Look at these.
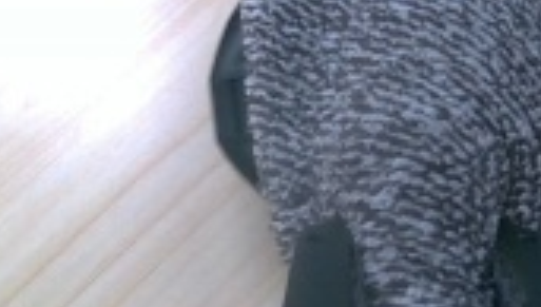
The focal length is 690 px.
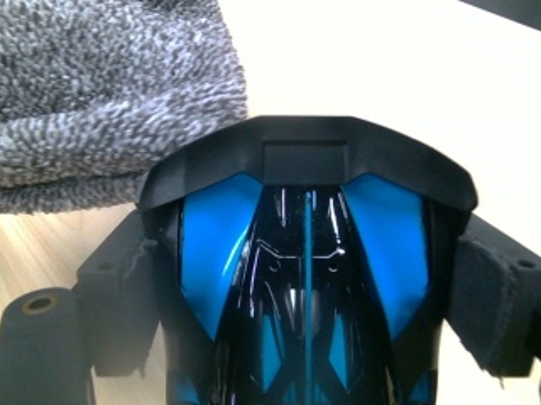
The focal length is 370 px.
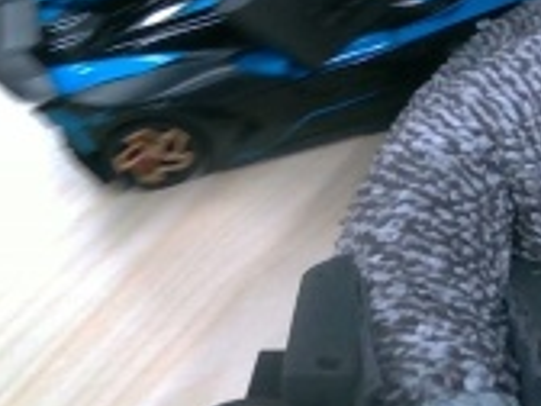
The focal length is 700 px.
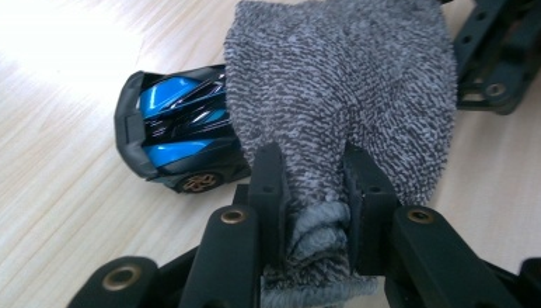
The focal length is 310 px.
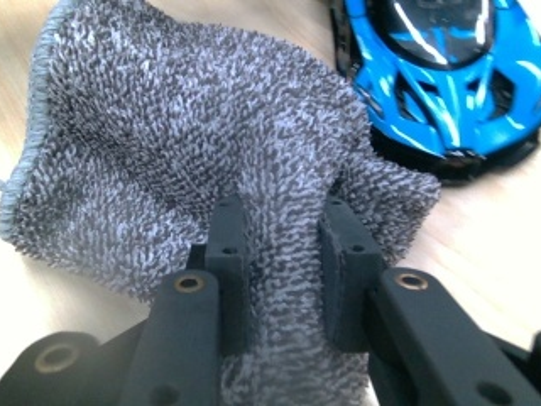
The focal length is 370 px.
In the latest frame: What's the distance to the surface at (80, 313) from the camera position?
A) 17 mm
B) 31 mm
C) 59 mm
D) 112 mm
D)
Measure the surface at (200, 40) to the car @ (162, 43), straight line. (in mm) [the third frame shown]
9 mm
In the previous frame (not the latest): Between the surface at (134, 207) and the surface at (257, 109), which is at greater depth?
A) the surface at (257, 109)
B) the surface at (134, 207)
B)
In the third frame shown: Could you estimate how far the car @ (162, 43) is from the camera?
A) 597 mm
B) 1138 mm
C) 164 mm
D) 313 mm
C)
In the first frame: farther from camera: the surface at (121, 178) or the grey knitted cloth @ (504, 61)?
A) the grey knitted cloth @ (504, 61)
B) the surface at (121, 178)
B)
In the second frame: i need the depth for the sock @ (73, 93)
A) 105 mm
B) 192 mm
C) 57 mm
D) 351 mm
A)
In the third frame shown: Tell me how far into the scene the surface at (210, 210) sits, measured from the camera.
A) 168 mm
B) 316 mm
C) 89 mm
A)
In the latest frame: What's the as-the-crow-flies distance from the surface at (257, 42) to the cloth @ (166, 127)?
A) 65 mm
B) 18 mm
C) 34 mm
C)
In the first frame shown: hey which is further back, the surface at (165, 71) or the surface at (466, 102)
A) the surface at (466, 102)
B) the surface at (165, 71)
B)
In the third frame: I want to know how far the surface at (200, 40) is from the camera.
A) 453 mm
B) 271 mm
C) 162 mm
C)
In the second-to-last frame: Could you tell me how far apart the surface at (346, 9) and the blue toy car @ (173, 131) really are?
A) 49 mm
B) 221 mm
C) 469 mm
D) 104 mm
D)
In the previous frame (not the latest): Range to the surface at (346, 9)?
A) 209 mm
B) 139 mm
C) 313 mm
B)
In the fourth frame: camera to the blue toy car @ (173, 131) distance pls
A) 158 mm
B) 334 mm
A)
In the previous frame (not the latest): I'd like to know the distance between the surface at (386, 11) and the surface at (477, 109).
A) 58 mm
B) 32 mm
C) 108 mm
A)
